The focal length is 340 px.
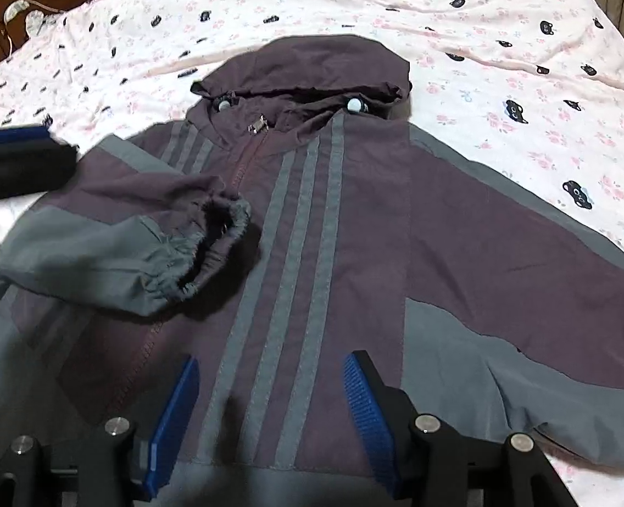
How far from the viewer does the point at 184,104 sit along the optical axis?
357mm

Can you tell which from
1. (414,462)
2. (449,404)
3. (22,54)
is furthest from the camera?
(22,54)

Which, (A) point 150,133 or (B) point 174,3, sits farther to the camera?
(B) point 174,3

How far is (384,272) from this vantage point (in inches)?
7.27

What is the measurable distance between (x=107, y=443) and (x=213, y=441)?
0.291 feet

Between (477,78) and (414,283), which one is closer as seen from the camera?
(414,283)

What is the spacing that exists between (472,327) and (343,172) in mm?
129

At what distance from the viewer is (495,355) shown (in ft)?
0.476

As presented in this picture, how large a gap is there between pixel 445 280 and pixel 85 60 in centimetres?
101.6

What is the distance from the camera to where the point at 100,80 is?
52.8 cm

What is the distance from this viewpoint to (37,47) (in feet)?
2.288

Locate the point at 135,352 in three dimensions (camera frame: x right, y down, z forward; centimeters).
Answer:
(-9.6, 5.4, 16.2)

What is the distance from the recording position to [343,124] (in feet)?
0.797

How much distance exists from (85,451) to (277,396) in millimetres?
103

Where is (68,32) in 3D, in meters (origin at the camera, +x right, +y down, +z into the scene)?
(-0.727, -0.724, 0.684)

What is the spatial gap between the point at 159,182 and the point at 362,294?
15.5cm

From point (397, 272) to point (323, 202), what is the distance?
0.066 m

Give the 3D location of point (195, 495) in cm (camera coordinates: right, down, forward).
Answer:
(-5.0, 11.0, 11.8)

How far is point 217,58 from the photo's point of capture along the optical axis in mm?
420

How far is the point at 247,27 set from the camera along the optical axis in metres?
0.551

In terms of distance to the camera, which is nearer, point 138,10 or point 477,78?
point 477,78

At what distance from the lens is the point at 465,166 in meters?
0.212

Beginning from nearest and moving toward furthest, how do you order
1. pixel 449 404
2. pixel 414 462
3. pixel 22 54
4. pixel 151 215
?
pixel 414 462 → pixel 449 404 → pixel 151 215 → pixel 22 54
